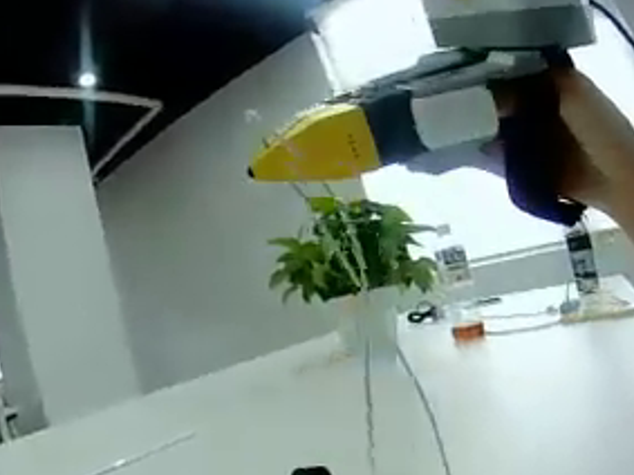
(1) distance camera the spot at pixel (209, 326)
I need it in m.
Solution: Somewhere near 3.072 metres.
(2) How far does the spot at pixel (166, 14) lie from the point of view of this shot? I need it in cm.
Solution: Roughly 245.5 centimetres.
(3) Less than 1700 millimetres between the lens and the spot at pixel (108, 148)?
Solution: no
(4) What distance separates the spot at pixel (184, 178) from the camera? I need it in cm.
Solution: Somewhere near 322.0 centimetres.
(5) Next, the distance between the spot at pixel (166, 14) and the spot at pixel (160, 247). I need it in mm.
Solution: My estimate is 1706 millimetres.
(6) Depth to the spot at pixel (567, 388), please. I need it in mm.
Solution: I'd say 404 millimetres.
